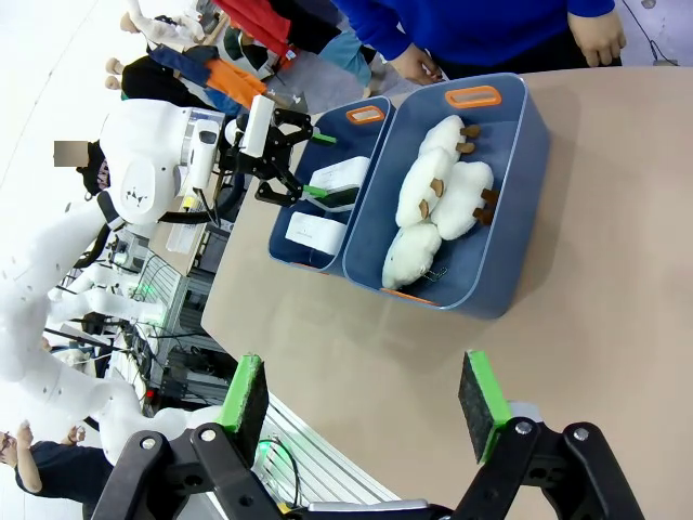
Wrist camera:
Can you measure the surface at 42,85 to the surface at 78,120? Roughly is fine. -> It comes to 751 mm.
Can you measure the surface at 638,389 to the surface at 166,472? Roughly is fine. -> It comes to 374 mm.
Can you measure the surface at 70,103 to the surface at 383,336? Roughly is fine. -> It comes to 5174 mm.
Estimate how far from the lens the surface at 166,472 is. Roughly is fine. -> Its depth is about 88 mm.
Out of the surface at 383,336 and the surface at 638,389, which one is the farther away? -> The surface at 383,336 is deeper.
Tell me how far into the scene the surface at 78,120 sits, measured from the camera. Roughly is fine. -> Roughly 3835 mm from the viewpoint.
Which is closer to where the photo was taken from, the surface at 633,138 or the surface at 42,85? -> Pretty sure it's the surface at 633,138.
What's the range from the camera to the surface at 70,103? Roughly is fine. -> 3733 mm.
